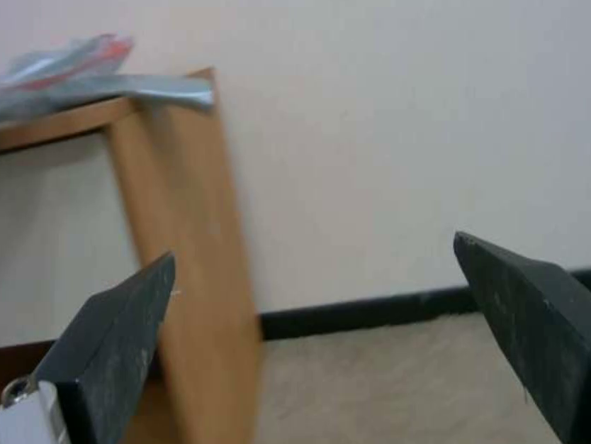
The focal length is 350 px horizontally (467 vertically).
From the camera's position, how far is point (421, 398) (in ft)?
2.047

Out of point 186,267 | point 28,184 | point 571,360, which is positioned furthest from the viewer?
point 186,267

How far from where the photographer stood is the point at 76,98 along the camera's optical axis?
30.7 cm

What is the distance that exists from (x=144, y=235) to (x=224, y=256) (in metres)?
0.227

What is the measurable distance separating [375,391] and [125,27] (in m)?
0.675

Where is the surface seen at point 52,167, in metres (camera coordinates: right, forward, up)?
(-0.221, 0.306, 0.037)

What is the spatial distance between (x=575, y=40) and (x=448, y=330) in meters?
0.463

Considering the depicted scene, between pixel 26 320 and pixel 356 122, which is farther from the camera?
pixel 356 122

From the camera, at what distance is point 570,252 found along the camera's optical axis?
2.387 ft

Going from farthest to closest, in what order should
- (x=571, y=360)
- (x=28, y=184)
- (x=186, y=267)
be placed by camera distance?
(x=186, y=267), (x=28, y=184), (x=571, y=360)

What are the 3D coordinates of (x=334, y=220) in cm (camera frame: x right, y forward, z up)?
(7.9, 71.2, 0.2)

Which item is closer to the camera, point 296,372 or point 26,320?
point 26,320

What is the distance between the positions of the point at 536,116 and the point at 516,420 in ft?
1.342

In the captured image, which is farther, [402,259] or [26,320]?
[402,259]

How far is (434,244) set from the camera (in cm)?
72.6

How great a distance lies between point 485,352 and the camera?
26.87 inches

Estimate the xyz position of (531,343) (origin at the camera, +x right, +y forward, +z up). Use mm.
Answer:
(62, 92, -24)

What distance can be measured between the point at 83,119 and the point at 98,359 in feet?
0.854

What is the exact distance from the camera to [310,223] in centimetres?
71.4

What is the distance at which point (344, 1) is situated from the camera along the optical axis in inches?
23.33

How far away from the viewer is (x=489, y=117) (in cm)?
64.7

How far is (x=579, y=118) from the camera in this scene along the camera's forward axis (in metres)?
0.646

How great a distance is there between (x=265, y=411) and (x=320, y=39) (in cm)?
52.0
